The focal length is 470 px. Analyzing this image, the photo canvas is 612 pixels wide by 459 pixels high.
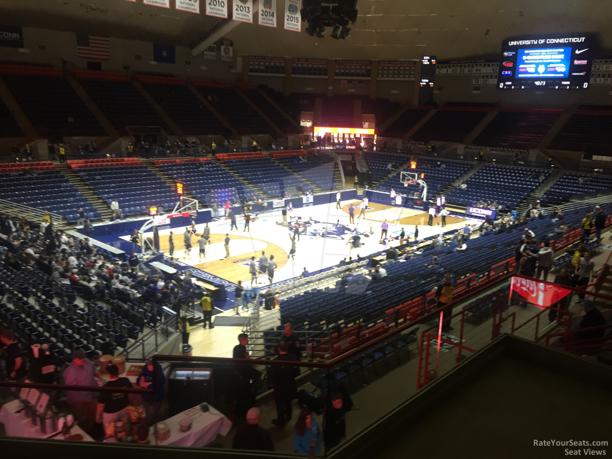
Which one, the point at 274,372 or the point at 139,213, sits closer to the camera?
the point at 274,372

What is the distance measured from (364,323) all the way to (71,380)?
19.8ft

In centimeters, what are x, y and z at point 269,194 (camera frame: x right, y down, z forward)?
(-254, -244, 3294)

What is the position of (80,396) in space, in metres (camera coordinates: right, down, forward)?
(-2.38, 1.76, 4.93)

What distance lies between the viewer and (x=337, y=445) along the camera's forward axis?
13.5 feet

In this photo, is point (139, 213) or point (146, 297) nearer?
point (146, 297)

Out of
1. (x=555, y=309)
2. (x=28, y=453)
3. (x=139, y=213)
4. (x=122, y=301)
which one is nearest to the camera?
(x=28, y=453)

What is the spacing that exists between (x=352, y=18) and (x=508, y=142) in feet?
87.8

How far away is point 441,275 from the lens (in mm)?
13859

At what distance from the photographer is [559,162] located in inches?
1346

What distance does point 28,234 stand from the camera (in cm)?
1795

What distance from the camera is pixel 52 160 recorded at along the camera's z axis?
2803 cm

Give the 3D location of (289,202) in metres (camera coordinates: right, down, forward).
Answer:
(-1.11, -1.83, 31.28)

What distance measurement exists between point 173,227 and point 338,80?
27.3 meters

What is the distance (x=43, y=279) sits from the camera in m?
13.0

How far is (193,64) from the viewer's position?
4134cm

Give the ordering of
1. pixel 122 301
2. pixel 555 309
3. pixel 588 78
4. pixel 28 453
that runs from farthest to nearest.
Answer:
pixel 588 78 → pixel 122 301 → pixel 555 309 → pixel 28 453

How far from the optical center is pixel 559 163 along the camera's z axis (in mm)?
33875

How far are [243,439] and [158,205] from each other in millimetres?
24916

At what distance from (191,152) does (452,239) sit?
20.5 metres

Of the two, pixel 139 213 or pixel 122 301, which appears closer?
pixel 122 301

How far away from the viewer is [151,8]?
31625 millimetres

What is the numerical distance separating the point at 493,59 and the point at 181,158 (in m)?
27.5
